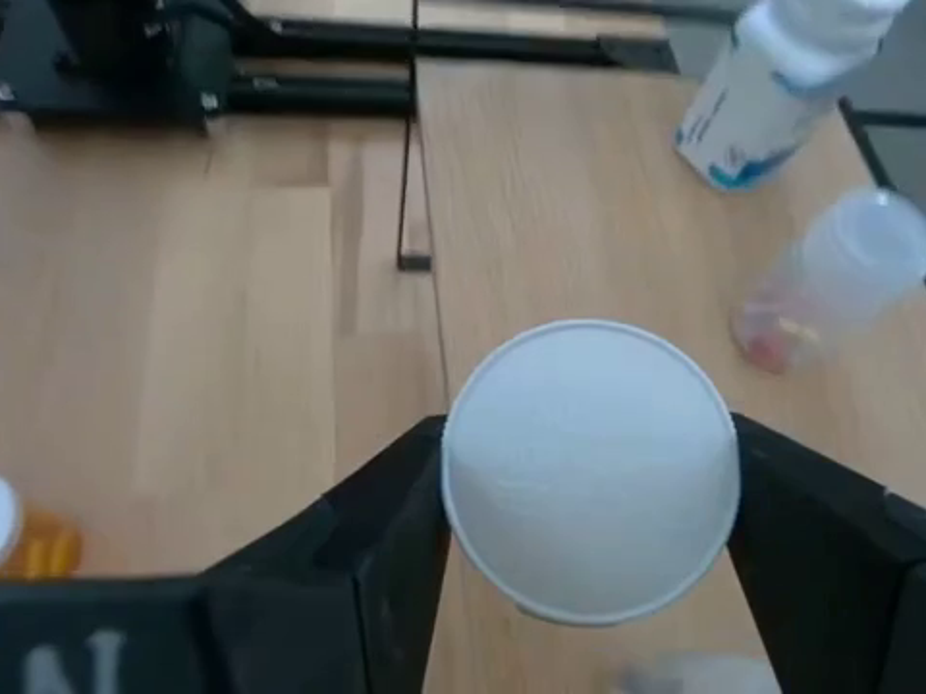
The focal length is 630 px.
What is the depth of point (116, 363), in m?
0.330
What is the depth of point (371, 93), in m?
0.426
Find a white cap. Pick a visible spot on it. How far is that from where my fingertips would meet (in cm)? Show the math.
Where the fingertips would meet: pixel (590, 455), depth ~ 10.9 cm
White cap: pixel (591, 446), depth ~ 9.2 cm
Forward = object depth - fingertip depth = 9.2 - 10.9 = -1.7 cm
Right of the fingertips ~ -0.1 cm
Down from the fingertips ~ -0.4 cm
Distance = sqrt(forward**2 + right**2 + down**2) = sqrt((-1.7)**2 + (-0.1)**2 + (-0.4)**2) = 1.7 cm
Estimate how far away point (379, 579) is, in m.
0.068
